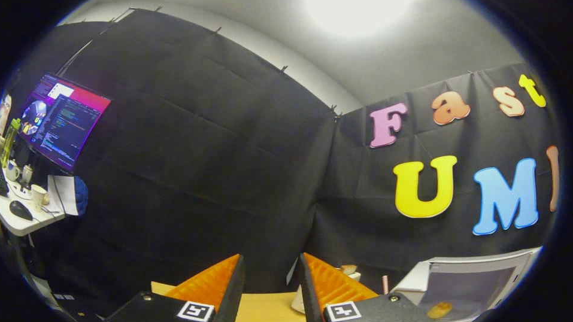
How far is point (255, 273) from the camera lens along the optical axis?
2.538 ft

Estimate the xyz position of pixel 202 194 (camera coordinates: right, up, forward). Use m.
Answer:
(-0.342, -0.154, 0.738)

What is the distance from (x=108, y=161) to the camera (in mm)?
517

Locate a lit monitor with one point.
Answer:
(63,120)

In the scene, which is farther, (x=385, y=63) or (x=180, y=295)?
(x=385, y=63)

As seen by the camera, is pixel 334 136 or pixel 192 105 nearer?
pixel 192 105

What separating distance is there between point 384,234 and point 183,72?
1.230 meters

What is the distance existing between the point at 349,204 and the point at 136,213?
0.968 m

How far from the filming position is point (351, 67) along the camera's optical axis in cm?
205.5

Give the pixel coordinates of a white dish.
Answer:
(299, 300)

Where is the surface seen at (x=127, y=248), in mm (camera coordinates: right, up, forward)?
(-617, -372, 500)

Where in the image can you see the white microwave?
(470, 287)

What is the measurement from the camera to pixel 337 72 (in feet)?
7.178

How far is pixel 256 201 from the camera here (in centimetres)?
87.5

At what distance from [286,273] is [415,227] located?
67.5 centimetres

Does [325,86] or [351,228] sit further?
[325,86]

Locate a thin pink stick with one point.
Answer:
[385, 283]

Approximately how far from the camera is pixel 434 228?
0.541 m

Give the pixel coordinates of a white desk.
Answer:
[21, 224]

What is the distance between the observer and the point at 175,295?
0.065 metres

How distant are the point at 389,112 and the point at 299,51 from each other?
1506mm

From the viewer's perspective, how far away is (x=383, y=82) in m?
2.120
